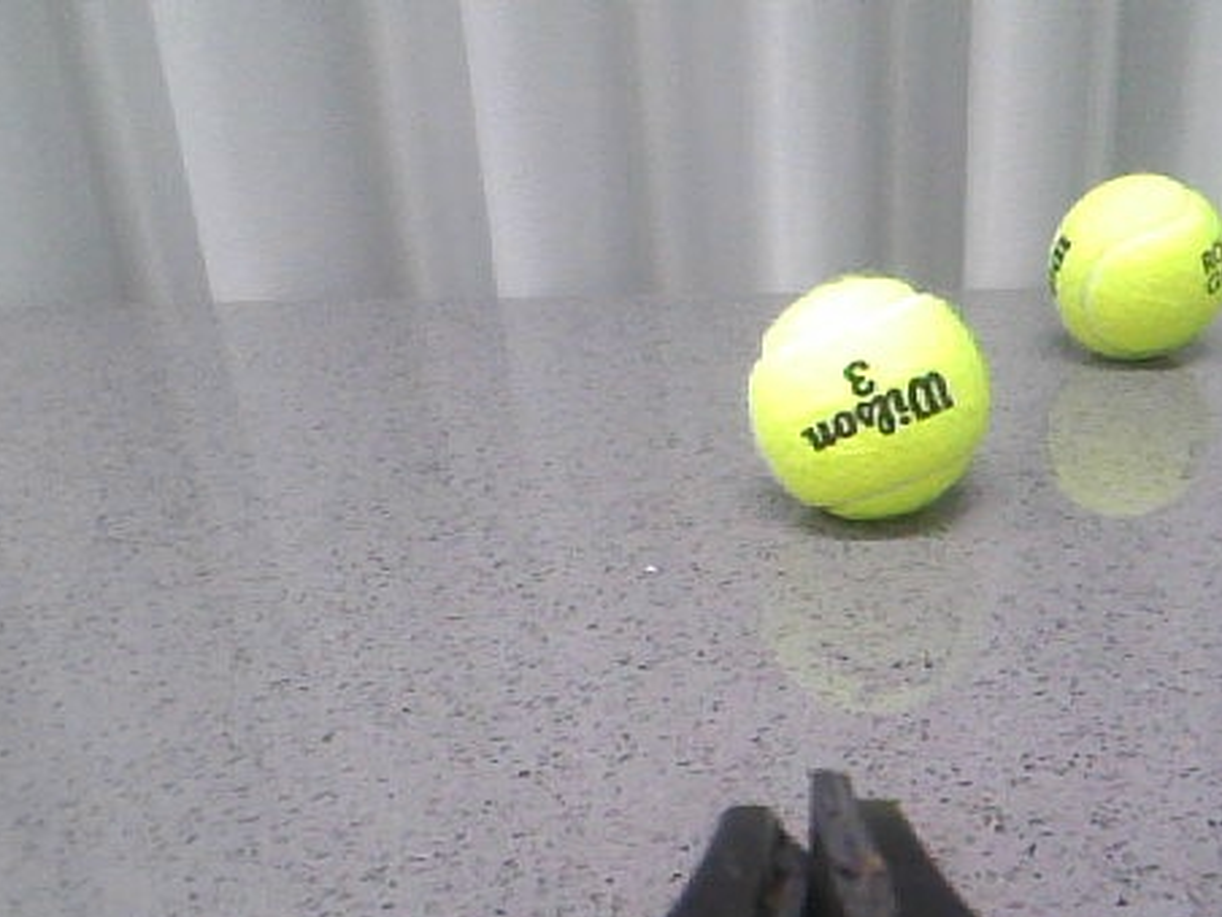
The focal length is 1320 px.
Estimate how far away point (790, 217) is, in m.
0.634
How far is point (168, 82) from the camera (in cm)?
61.9
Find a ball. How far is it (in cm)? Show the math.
Pixel: (869, 390)
Edges: (869, 277), (869, 518)
Span in pixels = 518 - 277 = 241 px
Physical span ≈ 6.8 cm
Depth = focal length * physical span / span in pixels = 1320 * 6.8 / 241 = 37.2 cm
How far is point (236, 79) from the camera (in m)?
0.628
